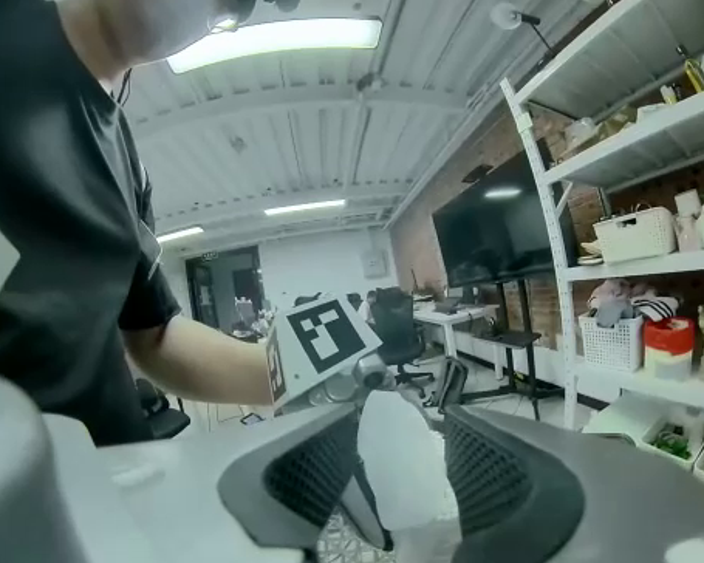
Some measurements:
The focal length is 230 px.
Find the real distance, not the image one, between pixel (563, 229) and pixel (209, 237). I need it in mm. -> 5136 mm
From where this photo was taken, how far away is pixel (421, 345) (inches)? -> 87.3 in
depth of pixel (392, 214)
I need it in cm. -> 470.1 cm
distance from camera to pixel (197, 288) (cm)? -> 498.2 cm
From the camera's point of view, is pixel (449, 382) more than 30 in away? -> yep
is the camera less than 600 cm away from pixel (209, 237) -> yep
